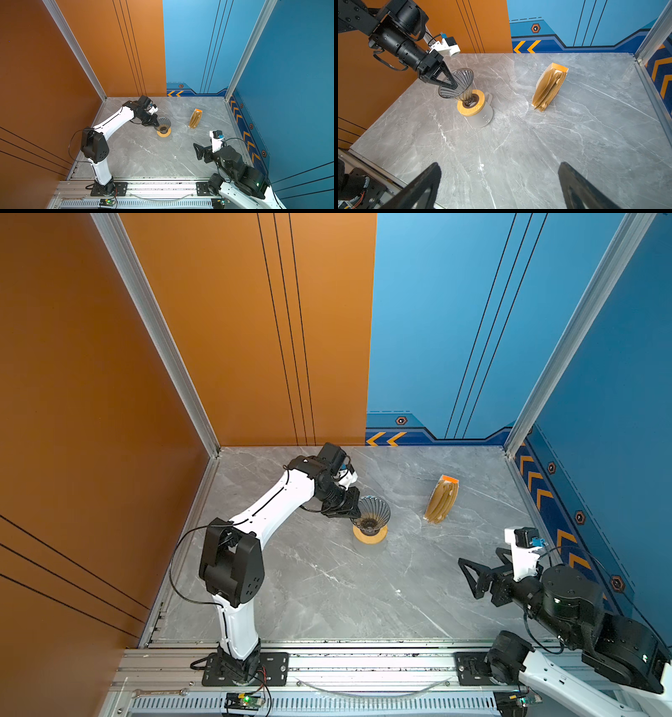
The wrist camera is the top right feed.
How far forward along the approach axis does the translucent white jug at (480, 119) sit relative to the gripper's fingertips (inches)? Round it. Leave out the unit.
11
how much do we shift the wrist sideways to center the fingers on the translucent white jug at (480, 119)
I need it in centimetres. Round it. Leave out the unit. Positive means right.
-7
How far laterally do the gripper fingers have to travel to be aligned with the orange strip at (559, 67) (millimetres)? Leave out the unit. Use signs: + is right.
198
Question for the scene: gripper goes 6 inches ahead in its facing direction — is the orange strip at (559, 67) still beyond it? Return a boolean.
true
